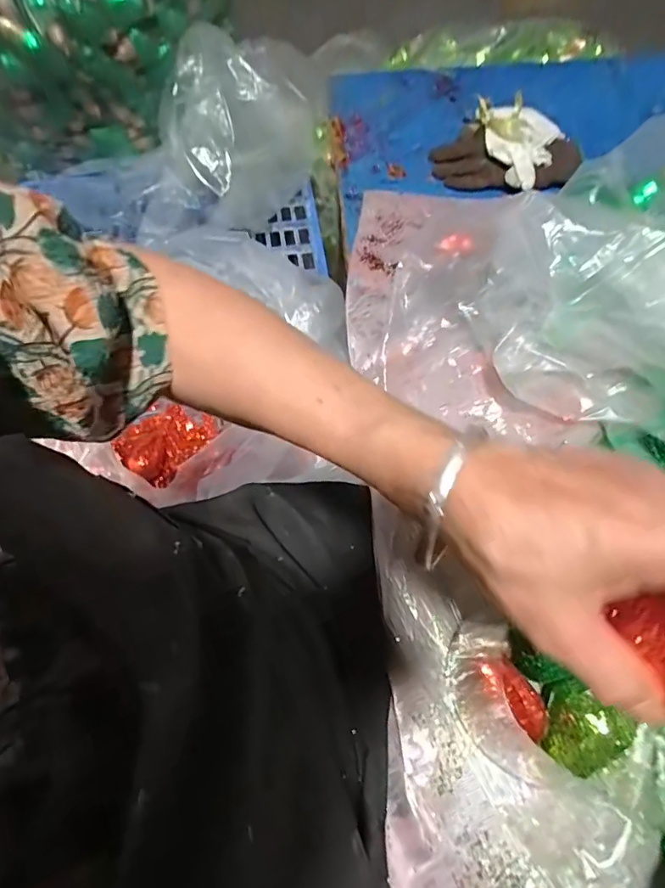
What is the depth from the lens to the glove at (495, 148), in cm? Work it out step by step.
Opposite edges: (428, 157), (582, 157)
True size across the line of sight ~ 19.8 cm
Apparent size = 582 - 428 = 154 px
Focal length ~ 480 px
Depth = focal length * true size / apparent size = 480 * 19.8 / 154 = 61.7 cm
